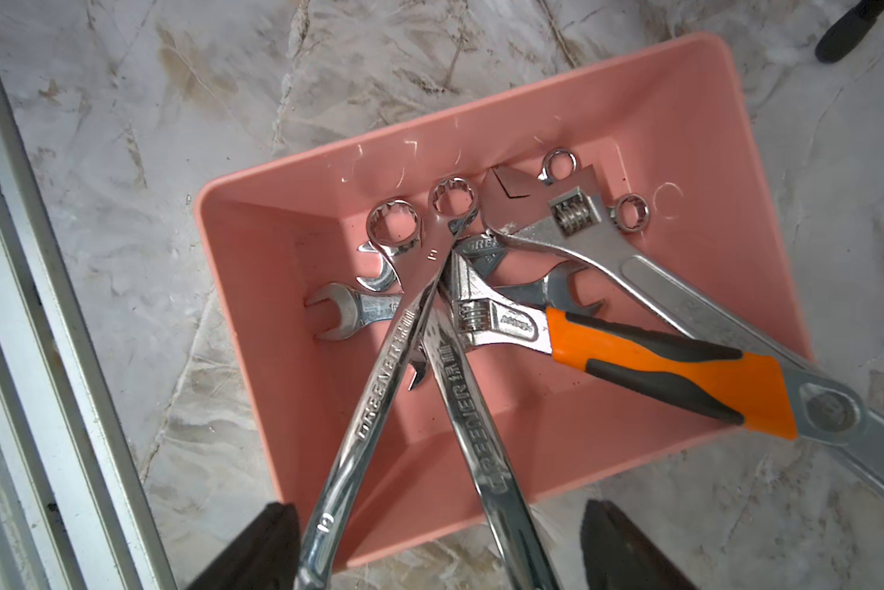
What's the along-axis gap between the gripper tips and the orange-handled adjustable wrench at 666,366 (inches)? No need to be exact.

3

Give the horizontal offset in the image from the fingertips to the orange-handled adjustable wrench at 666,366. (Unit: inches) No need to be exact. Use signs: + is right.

4

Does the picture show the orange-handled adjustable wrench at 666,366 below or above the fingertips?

above

